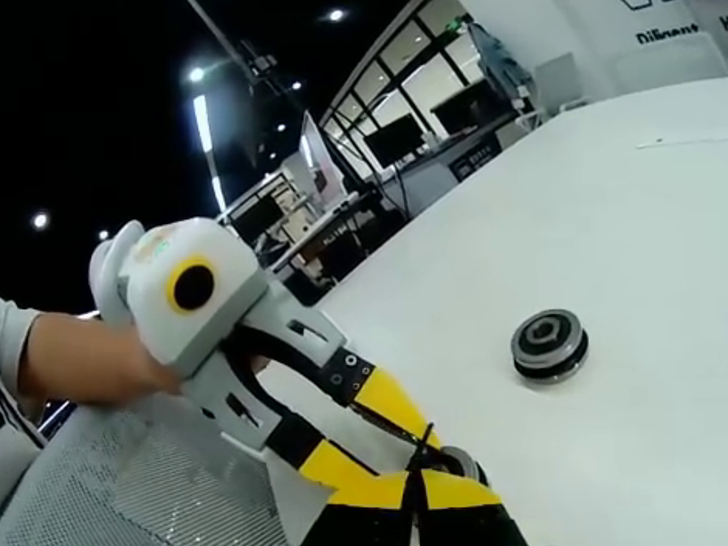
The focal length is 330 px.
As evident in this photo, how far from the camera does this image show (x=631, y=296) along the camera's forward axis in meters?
0.146

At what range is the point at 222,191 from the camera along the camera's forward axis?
4671 millimetres

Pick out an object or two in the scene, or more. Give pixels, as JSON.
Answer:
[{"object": "ring", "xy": [462, 464]}]

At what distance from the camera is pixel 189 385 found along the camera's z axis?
153 mm

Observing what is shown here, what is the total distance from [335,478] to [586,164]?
0.471m

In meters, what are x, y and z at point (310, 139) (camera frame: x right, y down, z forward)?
(-0.146, -0.352, 0.808)

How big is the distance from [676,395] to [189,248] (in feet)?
0.739

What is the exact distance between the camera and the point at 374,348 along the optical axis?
0.310 metres

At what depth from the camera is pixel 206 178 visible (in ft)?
13.637

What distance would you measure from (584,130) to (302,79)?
423.7cm

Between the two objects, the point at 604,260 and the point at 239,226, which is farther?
the point at 239,226

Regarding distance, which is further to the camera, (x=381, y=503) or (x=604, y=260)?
(x=604, y=260)

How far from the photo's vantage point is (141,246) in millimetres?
140

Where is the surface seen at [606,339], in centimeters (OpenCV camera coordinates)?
(12.8, 3.2, 13.7)

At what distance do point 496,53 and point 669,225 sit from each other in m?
2.400

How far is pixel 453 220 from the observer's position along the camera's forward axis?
511 millimetres

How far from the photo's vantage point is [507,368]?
173mm

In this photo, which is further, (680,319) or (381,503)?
(680,319)
